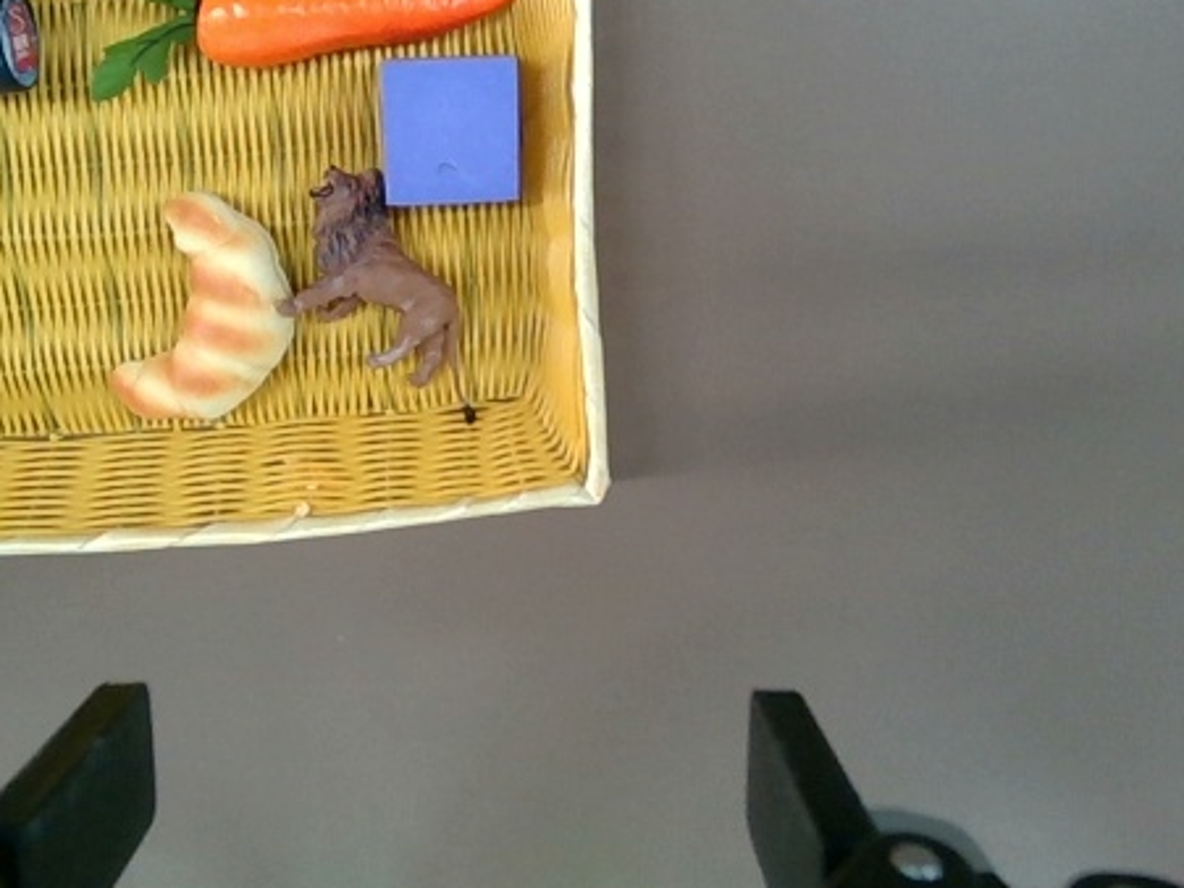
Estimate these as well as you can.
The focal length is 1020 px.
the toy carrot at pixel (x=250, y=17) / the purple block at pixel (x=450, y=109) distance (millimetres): 100
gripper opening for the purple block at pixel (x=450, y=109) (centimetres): 6.0
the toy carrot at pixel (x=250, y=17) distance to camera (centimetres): 45.0
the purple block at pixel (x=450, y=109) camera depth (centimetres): 44.1
